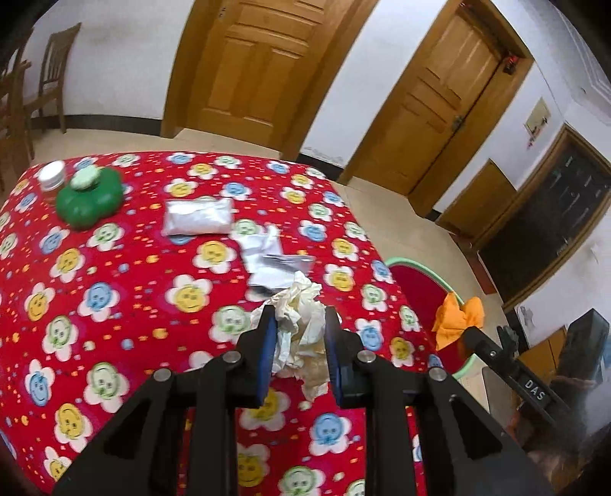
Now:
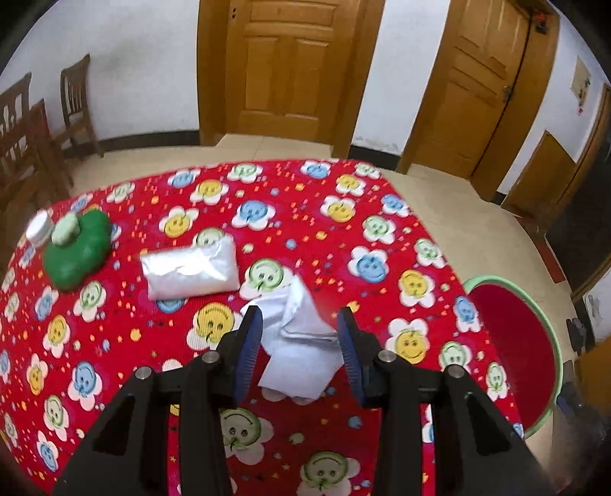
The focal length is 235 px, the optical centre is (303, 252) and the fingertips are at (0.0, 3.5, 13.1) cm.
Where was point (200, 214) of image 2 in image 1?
[197, 185]
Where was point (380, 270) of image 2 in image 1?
[321, 235]
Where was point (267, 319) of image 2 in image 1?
[253, 248]
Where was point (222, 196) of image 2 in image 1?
[212, 175]
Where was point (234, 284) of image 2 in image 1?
[228, 229]
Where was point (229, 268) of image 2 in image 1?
[229, 217]
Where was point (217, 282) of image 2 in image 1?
[220, 225]
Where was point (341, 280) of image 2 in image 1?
[295, 237]
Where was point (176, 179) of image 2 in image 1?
[175, 158]
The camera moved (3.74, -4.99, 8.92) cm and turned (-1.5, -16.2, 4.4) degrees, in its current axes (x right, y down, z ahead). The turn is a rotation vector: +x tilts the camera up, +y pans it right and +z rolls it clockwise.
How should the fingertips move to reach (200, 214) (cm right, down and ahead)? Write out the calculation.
Match in image 1: (197, 185)
Lens distortion: too large to triangulate
Depth by eye ≈ 20.7 cm
Right of the camera ≈ -9.8 cm
Down from the camera ≈ -3.7 cm
Offset = (right, down, depth) - fingertips = (-9.8, -3.7, 20.7) - (0.0, 3.5, 13.1) = (-9.8, -7.2, 7.6) cm
If I closed now, would that point be between the fingertips? no
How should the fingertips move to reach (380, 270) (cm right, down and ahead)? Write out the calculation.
Match in image 1: (321, 235)
Lens distortion: small
Corrected for the turn = (321, 235) rotated by (1.5, 16.2, -4.4) degrees = (390, 223)
Disparity in y = 223 - 270 = -47 px
Pixels from centre = 223 - 252 = -29 px
Depth = (focal length × move down - pixels from centre × move ahead) / disparity = (235 × (-4.99) - (-29) × 8.92) / (-47) = (-1172.65 - (-258.68)) / (-47) = -913.97 / (-47) = 19.4 cm
Right of the camera ≈ 6.7 cm
Down from the camera ≈ 1.5 cm
Offset = (right, down, depth) - fingertips = (6.7, 1.5, 19.4) - (0.0, 3.5, 13.1) = (6.7, -2.0, 6.3) cm
If I closed now, would that point be between the fingertips? no
